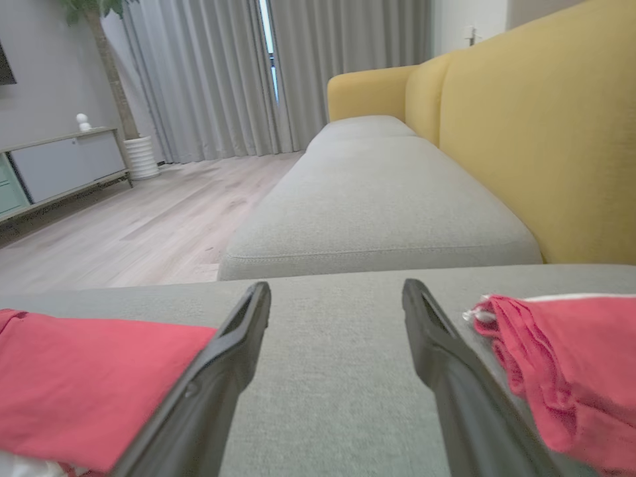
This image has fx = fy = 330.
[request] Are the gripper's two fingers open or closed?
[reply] The gripper's two fingers are open.
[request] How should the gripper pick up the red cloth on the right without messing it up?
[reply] Pinch all the layers together and lift gently.
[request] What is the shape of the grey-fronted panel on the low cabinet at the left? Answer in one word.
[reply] Rectangular
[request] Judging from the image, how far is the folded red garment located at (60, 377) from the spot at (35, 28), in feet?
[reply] Approx. 11.0 feet
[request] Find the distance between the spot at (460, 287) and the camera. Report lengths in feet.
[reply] Approx. 1.1 feet
